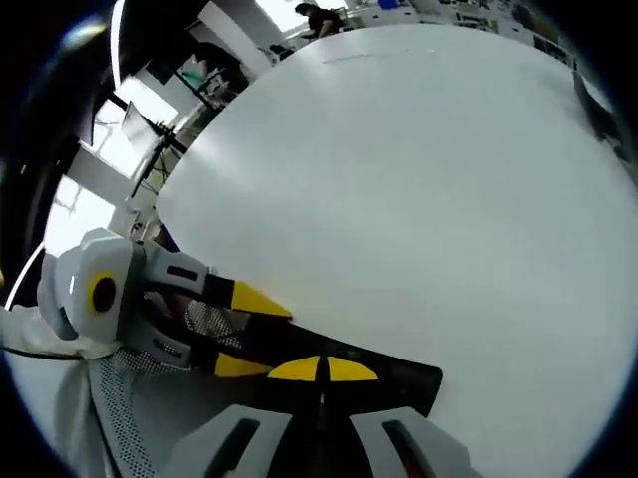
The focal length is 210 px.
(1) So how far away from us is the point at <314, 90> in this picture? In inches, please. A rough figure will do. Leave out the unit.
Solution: 13
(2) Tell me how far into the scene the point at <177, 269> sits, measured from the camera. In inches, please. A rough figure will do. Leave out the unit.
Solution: 4
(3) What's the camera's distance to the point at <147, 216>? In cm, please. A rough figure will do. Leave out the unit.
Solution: 222
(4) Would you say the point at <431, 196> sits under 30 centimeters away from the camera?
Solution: Yes
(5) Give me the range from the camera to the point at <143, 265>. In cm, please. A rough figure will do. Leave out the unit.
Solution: 9
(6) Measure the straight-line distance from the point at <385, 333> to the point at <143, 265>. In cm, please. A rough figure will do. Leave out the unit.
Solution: 16
